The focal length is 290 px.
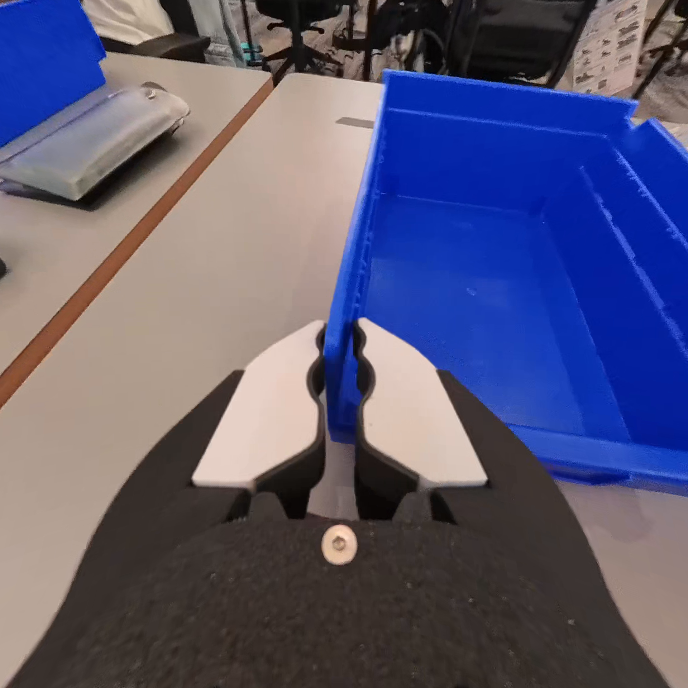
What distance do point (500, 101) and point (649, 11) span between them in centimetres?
642.4

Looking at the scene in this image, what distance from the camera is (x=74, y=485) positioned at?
0.163 meters

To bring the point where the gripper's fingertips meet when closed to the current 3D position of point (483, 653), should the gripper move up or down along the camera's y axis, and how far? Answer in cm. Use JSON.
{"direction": "down", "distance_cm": 5.1}

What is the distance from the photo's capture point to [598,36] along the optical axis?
5.075 feet

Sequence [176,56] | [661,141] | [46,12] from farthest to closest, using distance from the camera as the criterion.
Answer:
1. [176,56]
2. [46,12]
3. [661,141]

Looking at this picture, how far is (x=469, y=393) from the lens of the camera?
85 mm

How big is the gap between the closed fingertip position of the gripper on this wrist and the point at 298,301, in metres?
0.108

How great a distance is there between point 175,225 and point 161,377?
6.62 inches

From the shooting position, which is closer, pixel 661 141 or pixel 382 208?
pixel 661 141

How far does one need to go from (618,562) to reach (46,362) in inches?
14.71

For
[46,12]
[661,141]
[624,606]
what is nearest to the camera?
[624,606]

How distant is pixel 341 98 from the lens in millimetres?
473

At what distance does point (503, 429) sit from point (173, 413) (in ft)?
0.625

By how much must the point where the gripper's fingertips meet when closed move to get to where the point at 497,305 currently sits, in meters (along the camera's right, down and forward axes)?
(0.133, -0.023, 0.105)

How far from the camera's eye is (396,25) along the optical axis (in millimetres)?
1622

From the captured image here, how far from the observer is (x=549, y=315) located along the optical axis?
24.5cm

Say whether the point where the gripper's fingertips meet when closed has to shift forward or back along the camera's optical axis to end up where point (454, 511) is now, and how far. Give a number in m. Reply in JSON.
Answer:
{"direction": "back", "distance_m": 0.086}

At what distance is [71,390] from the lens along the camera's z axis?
0.629 ft

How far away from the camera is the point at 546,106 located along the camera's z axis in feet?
0.809

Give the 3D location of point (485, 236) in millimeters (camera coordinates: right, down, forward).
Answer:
(145, -110, 296)

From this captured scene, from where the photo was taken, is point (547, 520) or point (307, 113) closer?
point (547, 520)

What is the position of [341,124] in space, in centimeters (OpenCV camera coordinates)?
(-0.4, -32.0, 42.0)

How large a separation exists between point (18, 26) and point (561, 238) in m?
0.670

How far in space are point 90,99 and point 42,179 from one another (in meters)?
0.281

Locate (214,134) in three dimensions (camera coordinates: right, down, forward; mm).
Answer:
(-178, -289, 397)

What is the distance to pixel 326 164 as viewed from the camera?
361mm
